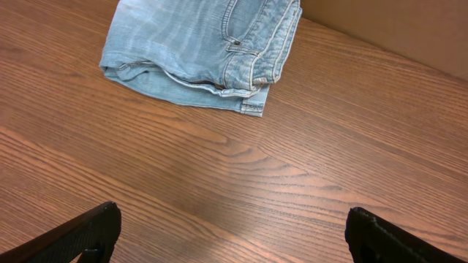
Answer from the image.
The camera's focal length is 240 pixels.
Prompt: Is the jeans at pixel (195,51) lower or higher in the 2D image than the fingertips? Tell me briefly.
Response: In the 2D image, the jeans at pixel (195,51) appears higher than the fingertips.

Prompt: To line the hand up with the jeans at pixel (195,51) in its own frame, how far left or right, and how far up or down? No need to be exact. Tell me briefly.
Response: Move the gripper 6 cm left and 3 cm up.

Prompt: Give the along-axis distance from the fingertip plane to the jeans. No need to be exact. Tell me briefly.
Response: 29 cm more.

